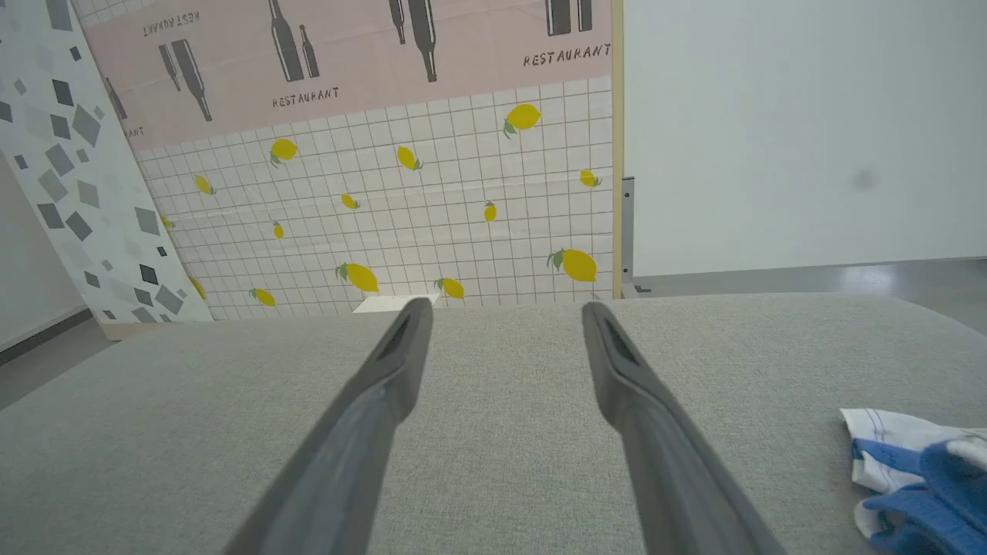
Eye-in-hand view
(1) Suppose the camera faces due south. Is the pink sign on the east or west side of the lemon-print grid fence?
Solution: East
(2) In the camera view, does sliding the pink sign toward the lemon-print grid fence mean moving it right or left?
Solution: Right
